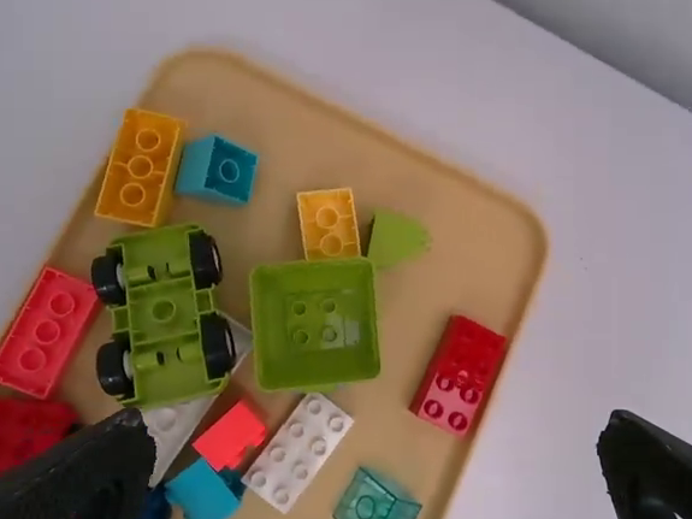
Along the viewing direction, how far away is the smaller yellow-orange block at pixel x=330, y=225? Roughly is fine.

274 millimetres.

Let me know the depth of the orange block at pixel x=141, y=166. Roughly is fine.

272 millimetres.

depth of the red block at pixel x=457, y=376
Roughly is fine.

270 millimetres.

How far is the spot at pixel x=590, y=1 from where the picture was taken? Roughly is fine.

319 millimetres.

